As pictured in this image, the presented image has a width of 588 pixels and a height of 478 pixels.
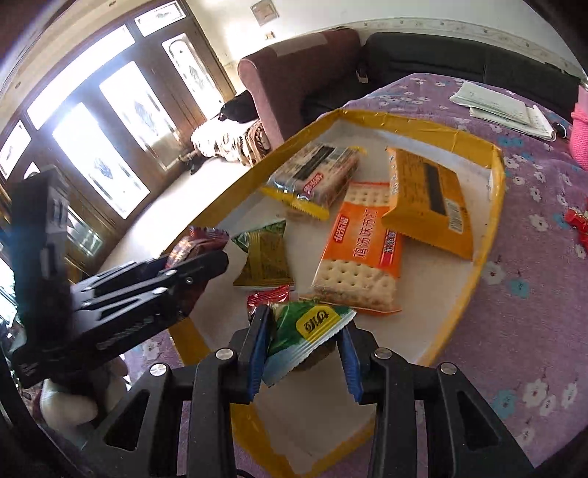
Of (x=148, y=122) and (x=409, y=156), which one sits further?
(x=148, y=122)

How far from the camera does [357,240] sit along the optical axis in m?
0.160

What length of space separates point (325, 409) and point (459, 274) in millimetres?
132

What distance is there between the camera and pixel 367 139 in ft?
0.841

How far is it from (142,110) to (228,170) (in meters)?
1.539

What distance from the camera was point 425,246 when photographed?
0.157 m

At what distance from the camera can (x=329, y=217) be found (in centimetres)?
19.9

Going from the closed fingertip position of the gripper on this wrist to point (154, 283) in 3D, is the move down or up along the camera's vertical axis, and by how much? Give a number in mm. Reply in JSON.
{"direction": "up", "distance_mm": 20}

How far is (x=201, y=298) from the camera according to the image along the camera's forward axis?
0.658ft

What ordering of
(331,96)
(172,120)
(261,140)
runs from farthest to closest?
(172,120) → (261,140) → (331,96)

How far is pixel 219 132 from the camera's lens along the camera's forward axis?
1.696m

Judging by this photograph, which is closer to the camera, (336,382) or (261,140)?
(336,382)

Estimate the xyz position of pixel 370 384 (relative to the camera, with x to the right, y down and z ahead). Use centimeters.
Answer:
(2.4, 4.5, 6.6)

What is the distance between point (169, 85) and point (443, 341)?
10.586ft

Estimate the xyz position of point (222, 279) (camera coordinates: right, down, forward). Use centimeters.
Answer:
(-7.2, 2.5, 20.5)

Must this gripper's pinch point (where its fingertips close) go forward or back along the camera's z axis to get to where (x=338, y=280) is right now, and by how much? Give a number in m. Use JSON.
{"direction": "forward", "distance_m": 0.020}

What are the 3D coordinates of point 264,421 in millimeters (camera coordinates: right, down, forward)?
(-24, 116, 124)

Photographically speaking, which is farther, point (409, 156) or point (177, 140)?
point (177, 140)

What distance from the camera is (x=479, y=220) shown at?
0.151 meters

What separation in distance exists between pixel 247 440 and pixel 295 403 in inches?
1.74

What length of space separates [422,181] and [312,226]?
0.103 m

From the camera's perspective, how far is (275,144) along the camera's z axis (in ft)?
4.438

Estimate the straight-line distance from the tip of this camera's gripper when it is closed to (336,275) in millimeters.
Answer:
39

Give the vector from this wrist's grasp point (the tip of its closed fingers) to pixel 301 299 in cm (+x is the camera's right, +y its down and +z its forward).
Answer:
(0.1, -0.4, 3.0)

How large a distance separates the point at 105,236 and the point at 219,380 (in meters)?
3.226

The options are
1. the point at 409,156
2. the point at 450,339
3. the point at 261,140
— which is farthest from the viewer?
the point at 261,140

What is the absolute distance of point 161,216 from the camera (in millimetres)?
2076
